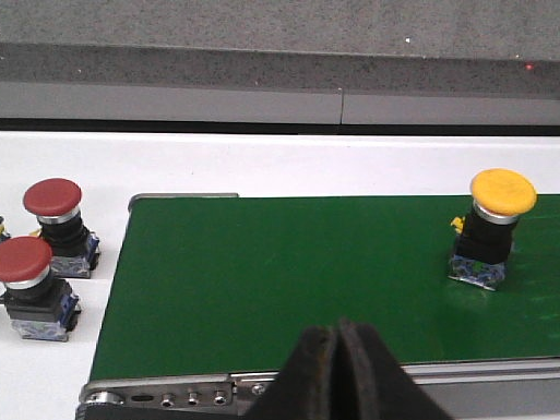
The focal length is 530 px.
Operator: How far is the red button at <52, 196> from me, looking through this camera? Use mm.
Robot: 380 millimeters or so.
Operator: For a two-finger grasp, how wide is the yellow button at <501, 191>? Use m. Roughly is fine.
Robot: 0.04 meters
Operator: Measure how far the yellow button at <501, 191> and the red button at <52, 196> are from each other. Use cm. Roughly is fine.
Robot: Just about 30 centimeters.
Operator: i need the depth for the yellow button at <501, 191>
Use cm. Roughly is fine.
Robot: 32 centimeters, roughly.
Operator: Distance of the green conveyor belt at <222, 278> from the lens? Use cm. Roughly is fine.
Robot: The depth is 35 centimeters.
